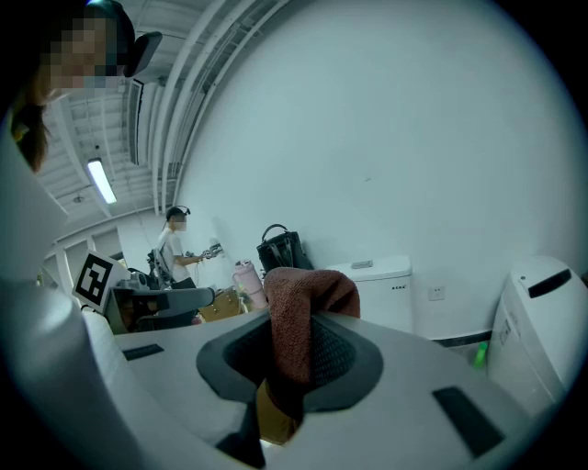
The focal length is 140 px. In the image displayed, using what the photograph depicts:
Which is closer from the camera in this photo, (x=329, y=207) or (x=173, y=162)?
(x=329, y=207)

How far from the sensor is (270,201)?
926mm

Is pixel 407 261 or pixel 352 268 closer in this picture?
pixel 407 261

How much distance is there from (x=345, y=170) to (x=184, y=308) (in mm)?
720

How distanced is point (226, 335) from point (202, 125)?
2.208 metres

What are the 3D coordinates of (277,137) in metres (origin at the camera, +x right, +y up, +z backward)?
(-0.103, 0.634, -0.757)

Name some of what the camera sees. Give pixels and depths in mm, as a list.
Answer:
- reddish-brown cloth (299, 321): 88 mm

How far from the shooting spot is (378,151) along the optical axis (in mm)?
479

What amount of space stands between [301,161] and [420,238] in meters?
0.695

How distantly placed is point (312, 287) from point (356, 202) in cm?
60.8

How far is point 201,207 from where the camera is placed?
1.676 metres

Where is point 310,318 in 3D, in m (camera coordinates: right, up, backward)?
(0.013, -0.060, -0.094)

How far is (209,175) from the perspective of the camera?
1358 millimetres

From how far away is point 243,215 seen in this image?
45.22 inches

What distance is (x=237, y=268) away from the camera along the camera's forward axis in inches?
25.07

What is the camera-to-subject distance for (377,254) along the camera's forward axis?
60.4 cm

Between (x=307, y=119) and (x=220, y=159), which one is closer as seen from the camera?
(x=307, y=119)

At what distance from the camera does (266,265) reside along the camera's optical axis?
0.695 m
